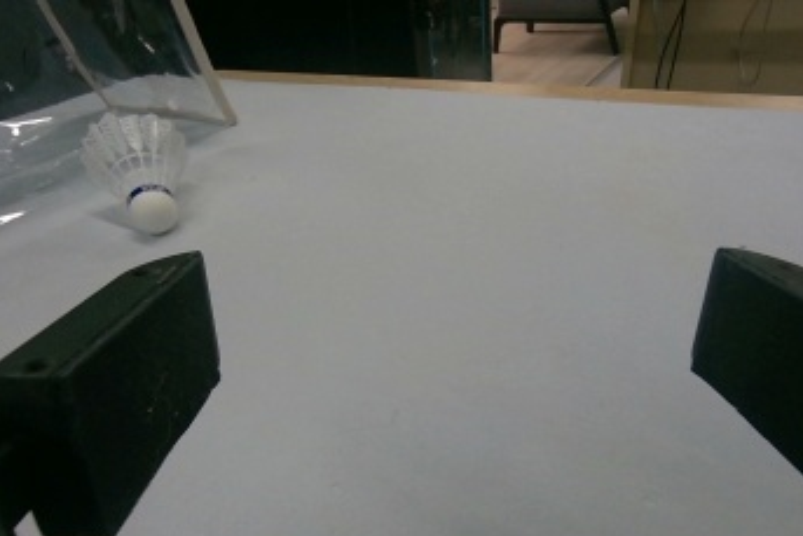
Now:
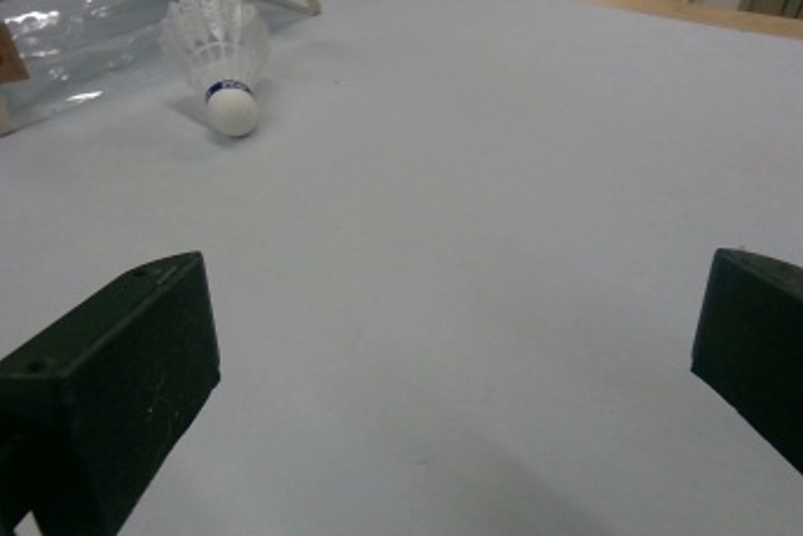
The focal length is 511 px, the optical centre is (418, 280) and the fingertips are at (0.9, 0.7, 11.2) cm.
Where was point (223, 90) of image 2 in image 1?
[143, 193]
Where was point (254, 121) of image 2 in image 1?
[174, 218]
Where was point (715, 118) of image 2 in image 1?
[580, 169]
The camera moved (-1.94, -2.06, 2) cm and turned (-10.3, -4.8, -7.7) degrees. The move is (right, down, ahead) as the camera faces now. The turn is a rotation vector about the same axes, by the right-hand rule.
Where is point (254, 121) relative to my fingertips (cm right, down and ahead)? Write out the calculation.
Same point in image 1: (174, 218)
Lens distortion: small
Without the rotation = (174, 218) rotated by (10.3, 4.8, 7.7) degrees = (232, 96)
Disparity in y = 96 - 121 = -25 px
Pixels from centre = 96 - 280 = -184 px
Depth = (focal length × move down - pixels from centre × move ahead) / disparity = (511 × (-2.06) - (-184) × 2) / (-25) = (-1052.66 - (-368)) / (-25) = -684.66 / (-25) = 27.4 cm
Right of the camera = (x - centre x) × depth / focal length = (254 - 418) × 27.4 / 511 = -8.8 cm
Down from the camera = (y - centre y) × depth / focal length = (121 - 280) × 27.4 / 511 = -8.5 cm
From the fingertips = (right, down, depth) - fingertips = (-8.8, -8.5, 27.4) - (0.9, 0.7, 11.2) = (-9.7, -9.2, 16.2) cm
If I closed now, would that point be between the fingertips? no
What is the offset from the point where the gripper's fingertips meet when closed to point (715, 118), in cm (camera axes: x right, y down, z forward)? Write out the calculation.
Same point in image 1: (580, 169)
Lens distortion: small
Without the rotation = (580, 169) rotated by (10.3, 4.8, 7.7) degrees = (660, 91)
Disparity in x = 660 - 715 = -55 px
Pixels from centre = 660 - 418 = 242 px
Depth = (focal length × move right - pixels from centre × move ahead) / disparity = (511 × (-1.94) - 242 × 2) / (-55) = (-991.34 - 484) / (-55) = -1475.34 / (-55) = 26.8 cm
Right of the camera ≈ 15.7 cm
Down from the camera ≈ -8.6 cm
From the fingertips = (right, down, depth) - fingertips = (15.7, -8.6, 26.8) - (0.9, 0.7, 11.2) = (14.8, -9.3, 15.6) cm
If I closed now, would that point be between the fingertips? no
